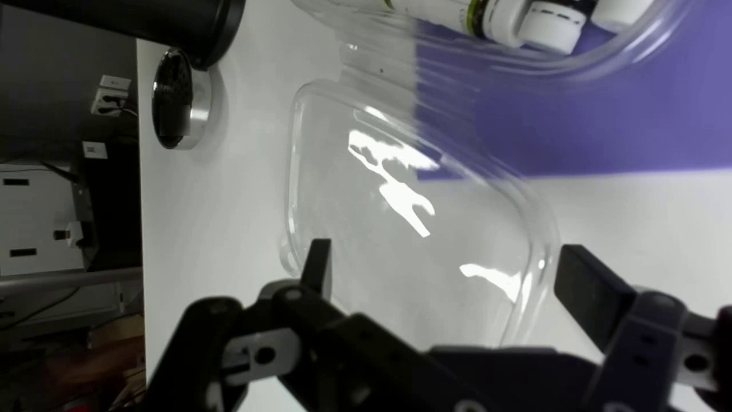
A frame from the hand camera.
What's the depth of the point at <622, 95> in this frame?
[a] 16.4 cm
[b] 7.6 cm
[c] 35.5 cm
a
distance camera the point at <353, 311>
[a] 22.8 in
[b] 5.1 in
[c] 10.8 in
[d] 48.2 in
c
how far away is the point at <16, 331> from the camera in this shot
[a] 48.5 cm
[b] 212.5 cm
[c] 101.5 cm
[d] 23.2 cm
b
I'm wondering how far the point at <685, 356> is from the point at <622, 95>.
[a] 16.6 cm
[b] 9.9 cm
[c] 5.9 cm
b
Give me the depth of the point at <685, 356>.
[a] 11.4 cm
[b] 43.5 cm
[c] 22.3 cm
a
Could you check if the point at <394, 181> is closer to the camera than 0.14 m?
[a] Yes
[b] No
b
